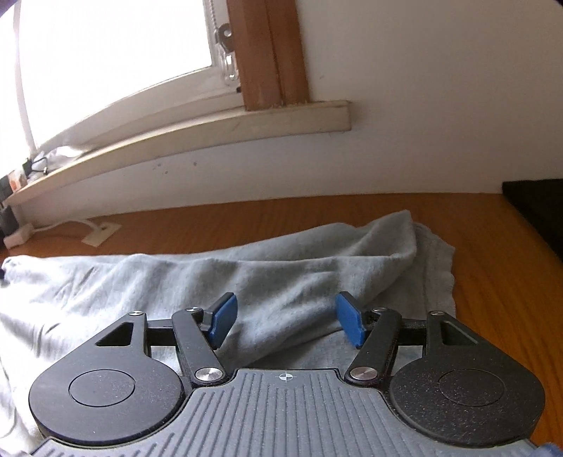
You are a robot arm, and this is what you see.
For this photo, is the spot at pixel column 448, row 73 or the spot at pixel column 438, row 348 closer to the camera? the spot at pixel column 438, row 348
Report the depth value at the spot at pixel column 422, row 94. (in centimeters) around 23.5 cm
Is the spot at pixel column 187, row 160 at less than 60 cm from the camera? yes
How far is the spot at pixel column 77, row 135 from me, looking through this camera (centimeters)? around 40.9 cm
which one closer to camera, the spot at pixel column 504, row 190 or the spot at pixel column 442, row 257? the spot at pixel column 442, row 257
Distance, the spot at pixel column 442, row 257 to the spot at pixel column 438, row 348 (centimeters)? around 15.2 cm
